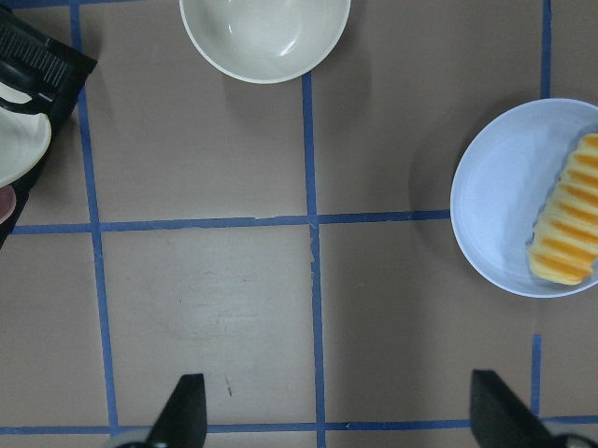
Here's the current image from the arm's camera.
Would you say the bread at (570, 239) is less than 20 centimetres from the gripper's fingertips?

No

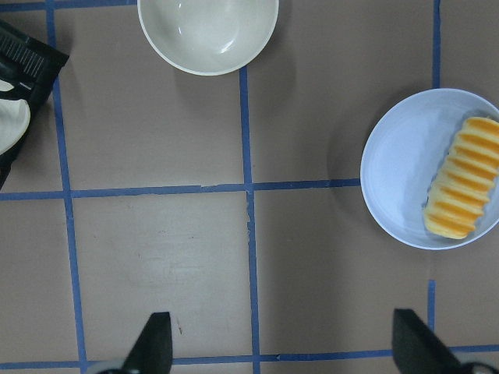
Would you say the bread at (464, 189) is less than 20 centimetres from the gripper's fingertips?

No

